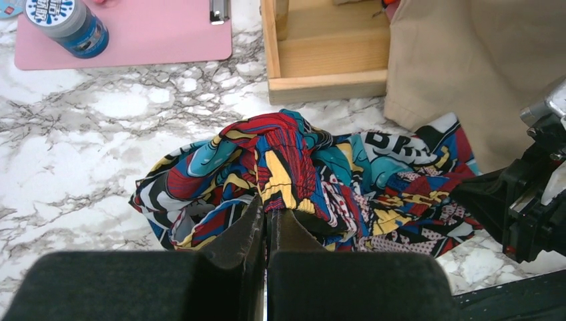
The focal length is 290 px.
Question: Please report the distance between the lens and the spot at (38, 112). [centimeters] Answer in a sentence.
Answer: It's roughly 40.1 centimeters from the lens.

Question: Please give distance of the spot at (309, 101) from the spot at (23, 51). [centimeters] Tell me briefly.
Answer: Close to 42.1 centimeters.

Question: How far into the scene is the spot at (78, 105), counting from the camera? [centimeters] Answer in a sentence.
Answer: The spot at (78, 105) sits about 40.5 centimeters away.

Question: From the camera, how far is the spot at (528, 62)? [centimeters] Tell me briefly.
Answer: Somewhere near 32.0 centimeters.

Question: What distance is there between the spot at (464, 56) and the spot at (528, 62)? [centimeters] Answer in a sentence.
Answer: It's about 7.0 centimeters.

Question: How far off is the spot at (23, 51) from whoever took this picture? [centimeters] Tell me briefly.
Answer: Somewhere near 41.4 centimeters.

